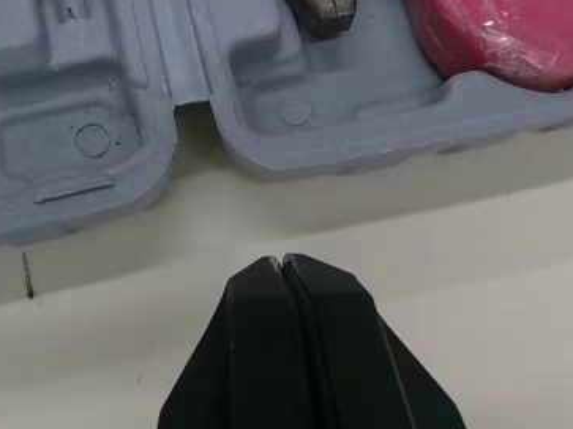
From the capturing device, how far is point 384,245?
0.488 feet

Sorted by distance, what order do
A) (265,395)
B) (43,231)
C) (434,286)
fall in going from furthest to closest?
1. (434,286)
2. (43,231)
3. (265,395)

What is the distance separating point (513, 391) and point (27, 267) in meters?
0.115

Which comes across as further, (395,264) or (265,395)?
(395,264)

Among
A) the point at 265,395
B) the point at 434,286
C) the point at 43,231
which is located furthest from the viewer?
the point at 434,286

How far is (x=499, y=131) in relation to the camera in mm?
134

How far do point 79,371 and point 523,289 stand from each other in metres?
0.103

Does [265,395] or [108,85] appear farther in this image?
[108,85]

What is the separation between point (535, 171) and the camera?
0.157m

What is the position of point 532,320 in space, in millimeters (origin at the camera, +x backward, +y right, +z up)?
(-148, 57, -25)

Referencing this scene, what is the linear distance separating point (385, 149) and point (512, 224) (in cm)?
4.3

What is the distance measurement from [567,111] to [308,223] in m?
0.061

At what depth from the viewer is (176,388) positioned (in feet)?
0.236

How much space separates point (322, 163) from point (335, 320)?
6.1cm

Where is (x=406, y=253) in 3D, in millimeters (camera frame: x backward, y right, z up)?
(-149, 28, -9)

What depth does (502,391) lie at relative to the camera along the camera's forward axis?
0.144 m

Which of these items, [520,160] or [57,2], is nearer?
[57,2]

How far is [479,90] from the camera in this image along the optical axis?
0.137 m

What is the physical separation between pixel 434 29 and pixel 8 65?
9.6cm

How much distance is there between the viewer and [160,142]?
12.4cm

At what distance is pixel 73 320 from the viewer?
135 mm

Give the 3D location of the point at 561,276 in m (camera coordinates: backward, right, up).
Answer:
(-0.151, 0.065, -0.015)

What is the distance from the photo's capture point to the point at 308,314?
74 millimetres
